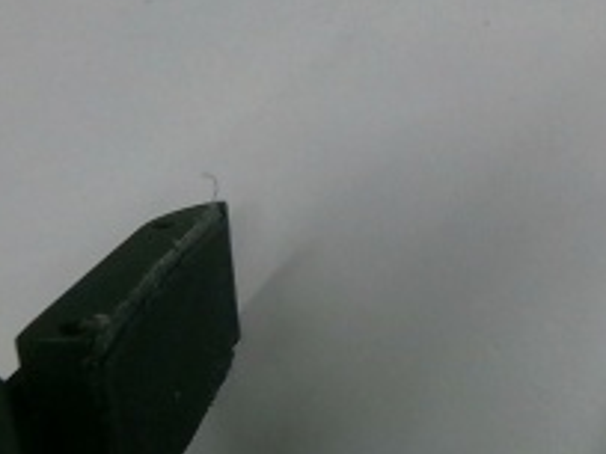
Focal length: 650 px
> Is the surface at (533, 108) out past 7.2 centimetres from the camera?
yes
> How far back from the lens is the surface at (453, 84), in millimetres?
129 millimetres
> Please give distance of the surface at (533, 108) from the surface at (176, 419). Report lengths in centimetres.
8.8 centimetres
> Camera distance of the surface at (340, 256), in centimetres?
11.8 centimetres
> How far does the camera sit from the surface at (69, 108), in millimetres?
143 millimetres
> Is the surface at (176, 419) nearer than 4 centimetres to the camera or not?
no
